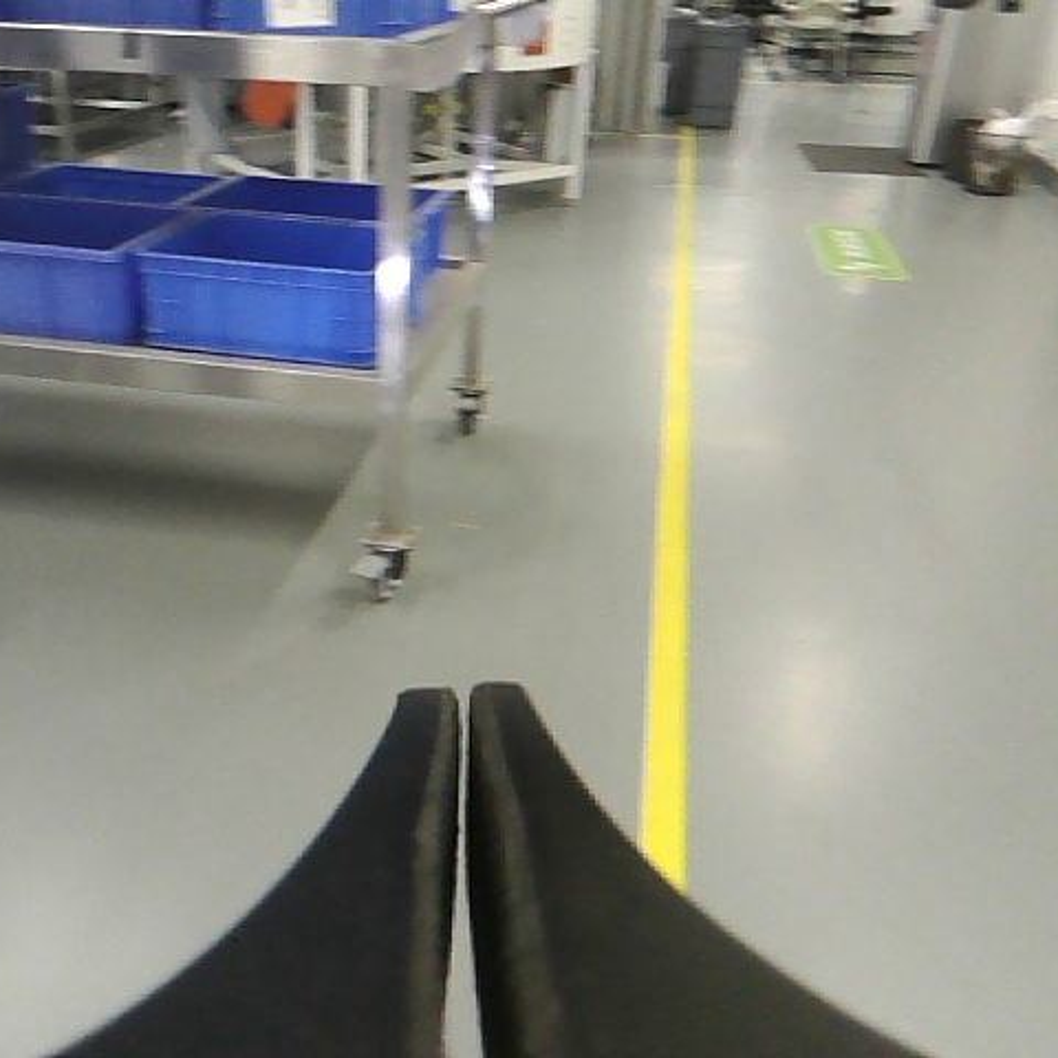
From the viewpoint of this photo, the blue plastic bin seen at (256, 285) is 182 cm away.
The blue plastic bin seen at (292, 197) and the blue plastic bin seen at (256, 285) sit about 58 cm from each other.
